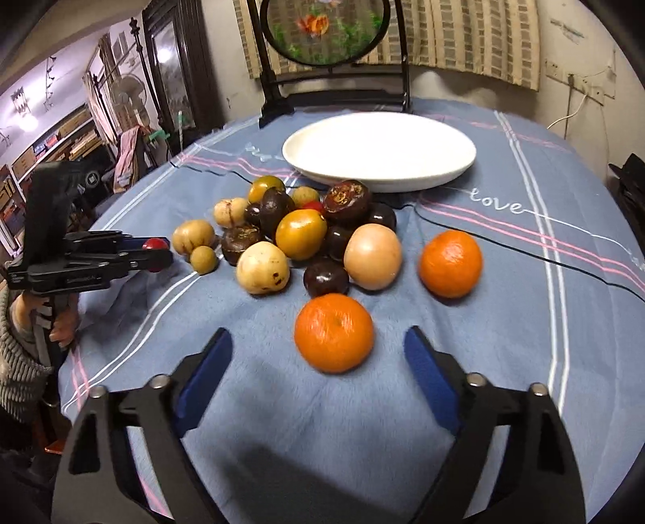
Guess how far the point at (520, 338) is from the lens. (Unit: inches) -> 4.7 inches.
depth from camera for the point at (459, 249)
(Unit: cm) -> 13.7 centimeters.
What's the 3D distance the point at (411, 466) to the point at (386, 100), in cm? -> 58.2 centimeters.
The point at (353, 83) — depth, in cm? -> 97.5 centimeters.
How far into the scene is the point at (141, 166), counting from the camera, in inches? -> 60.5 inches.
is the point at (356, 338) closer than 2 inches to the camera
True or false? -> False.
